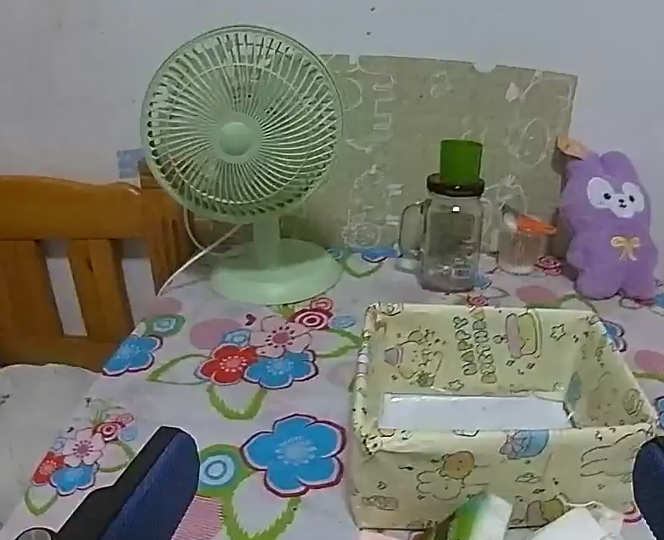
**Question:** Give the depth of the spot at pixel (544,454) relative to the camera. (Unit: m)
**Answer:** ~0.282 meters.

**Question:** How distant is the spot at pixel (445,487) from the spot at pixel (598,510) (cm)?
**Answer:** ~10.0 centimeters.

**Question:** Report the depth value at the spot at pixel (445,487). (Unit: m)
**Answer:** ~0.300 meters.

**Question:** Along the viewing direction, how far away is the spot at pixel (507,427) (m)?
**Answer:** ~0.408 meters.

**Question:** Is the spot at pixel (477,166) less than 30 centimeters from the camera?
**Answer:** No.

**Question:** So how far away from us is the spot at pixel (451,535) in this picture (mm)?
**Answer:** ~272 millimeters.

